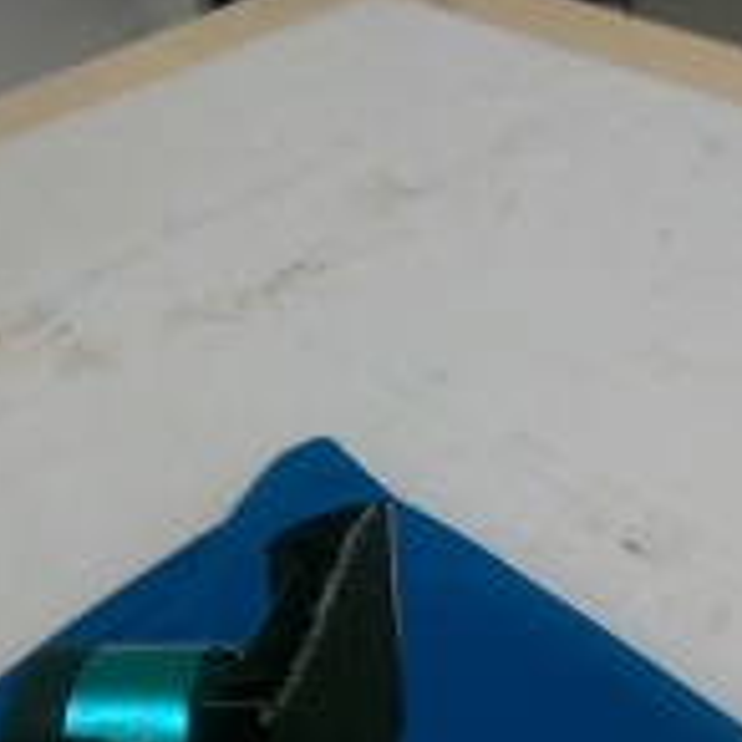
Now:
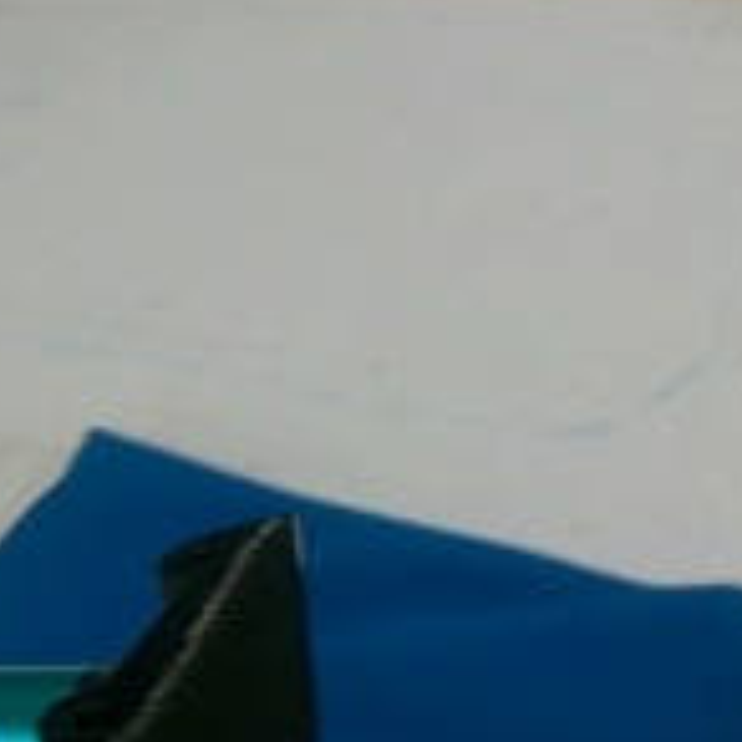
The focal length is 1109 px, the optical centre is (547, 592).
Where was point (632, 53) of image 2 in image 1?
out of view
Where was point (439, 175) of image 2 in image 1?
out of view
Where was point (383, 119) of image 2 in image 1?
out of view
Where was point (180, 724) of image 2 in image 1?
on the gripper
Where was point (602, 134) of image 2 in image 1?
out of view
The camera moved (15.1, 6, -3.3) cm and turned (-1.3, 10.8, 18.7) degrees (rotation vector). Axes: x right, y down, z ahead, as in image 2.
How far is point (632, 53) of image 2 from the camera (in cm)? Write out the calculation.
In image 1: out of view, so can't triangulate
Depth ≈ 34.2 cm
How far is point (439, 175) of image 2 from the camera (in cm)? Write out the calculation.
In image 1: out of view, so can't triangulate
Depth ≈ 31.4 cm
